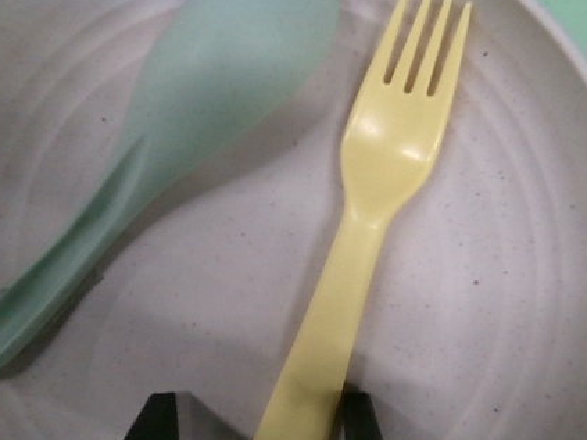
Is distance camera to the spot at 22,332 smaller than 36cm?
Yes.
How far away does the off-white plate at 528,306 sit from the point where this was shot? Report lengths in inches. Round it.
6in.
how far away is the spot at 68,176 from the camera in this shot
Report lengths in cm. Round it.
16cm.
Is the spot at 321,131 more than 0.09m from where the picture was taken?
Yes.
